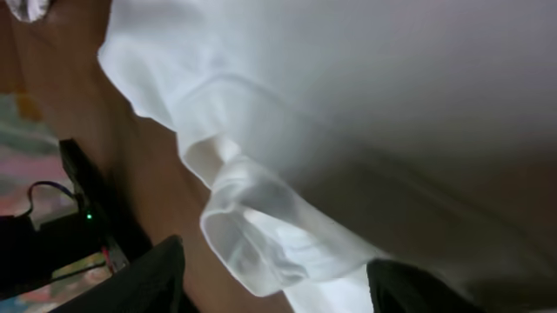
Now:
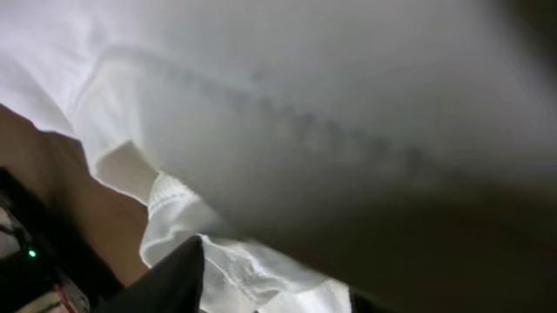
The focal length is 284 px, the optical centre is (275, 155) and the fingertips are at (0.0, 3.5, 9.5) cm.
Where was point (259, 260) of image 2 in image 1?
[293, 245]
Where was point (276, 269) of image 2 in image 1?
[306, 256]
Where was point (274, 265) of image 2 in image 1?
[305, 252]
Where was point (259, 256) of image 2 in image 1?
[294, 242]
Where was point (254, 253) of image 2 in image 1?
[290, 239]
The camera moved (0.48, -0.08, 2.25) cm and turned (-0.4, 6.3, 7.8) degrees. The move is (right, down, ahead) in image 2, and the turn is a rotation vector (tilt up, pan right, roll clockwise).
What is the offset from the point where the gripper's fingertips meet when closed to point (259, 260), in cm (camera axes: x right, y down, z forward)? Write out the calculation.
In image 1: (293, 245)
Lens distortion: small
With the camera's turn undone = (293, 245) rotated by (0.4, -6.3, -7.8) degrees = (274, 241)
Disparity in y = 241 − 260 = -19 px
Pixels from centre = 241 − 155 = 86 px
Depth = (focal length × move down − pixels from centre × move ahead) / disparity = (284 × (-0.08) − 86 × 2.25) / (-19) = (-22.72 − 193.5) / (-19) = -216.22 / (-19) = 11.4 cm
Right of the camera = (x − centre x) × depth / focal length = (259 − 275) × 11.4 / 284 = -0.6 cm
Down from the camera = (y − centre y) × depth / focal length = (260 − 155) × 11.4 / 284 = 4.2 cm
Offset = (right, down, depth) − fingertips = (-0.6, 4.2, 11.4) − (0.0, 3.5, 9.5) = (-0.6, 0.7, 1.9) cm
Would the fingertips close on that exact spot? maybe
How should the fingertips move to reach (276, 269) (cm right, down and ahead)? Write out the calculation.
In image 1: (306, 256)
Lens distortion: small
With the camera's turn undone = (306, 256) rotated by (0.4, -6.3, -7.8) degrees = (288, 250)
Disparity in y = 250 − 269 = -19 px
Pixels from centre = 250 − 155 = 95 px
Depth = (focal length × move down − pixels from centre × move ahead) / disparity = (284 × (-0.08) − 95 × 2.25) / (-19) = (-22.72 − 213.75) / (-19) = -236.47 / (-19) = 12.4 cm
Right of the camera = (x − centre x) × depth / focal length = (276 − 275) × 12.4 / 284 = 0.0 cm
Down from the camera = (y − centre y) × depth / focal length = (269 − 155) × 12.4 / 284 = 5.0 cm
Offset = (right, down, depth) − fingertips = (0.0, 5.0, 12.4) − (0.0, 3.5, 9.5) = (0.0, 1.5, 2.9) cm
Would the fingertips close on that exact spot? no
